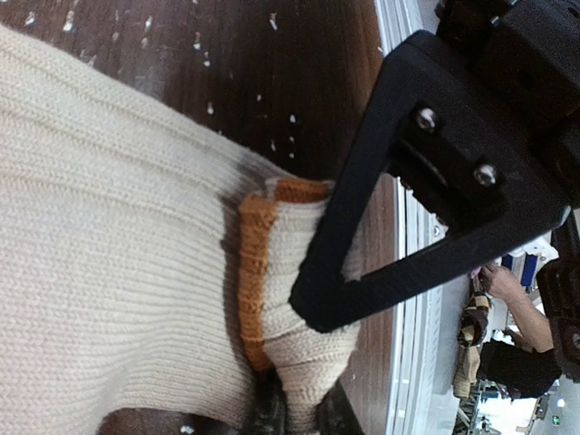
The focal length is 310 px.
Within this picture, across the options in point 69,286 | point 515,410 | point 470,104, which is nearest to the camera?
point 69,286

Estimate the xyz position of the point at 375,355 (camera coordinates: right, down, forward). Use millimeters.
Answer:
(48, 79, 172)

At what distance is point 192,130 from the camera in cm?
7.2

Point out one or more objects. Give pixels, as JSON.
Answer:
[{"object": "orange band", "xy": [254, 272]}]

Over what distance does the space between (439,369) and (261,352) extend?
345 millimetres

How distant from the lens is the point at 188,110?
0.243ft

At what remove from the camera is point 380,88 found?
71 mm

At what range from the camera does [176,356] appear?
6.4cm

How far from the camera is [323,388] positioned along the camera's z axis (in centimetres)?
7.6

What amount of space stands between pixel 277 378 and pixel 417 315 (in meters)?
0.19

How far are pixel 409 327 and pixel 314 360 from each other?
0.556 ft

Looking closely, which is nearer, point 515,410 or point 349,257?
point 349,257

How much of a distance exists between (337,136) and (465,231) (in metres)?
0.08

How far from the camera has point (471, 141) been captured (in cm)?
6.5

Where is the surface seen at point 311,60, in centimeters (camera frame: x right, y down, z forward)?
(0.6, -7.2, 11.8)

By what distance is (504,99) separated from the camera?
0.06m

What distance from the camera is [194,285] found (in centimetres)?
6.9

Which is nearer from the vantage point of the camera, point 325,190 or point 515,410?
point 325,190
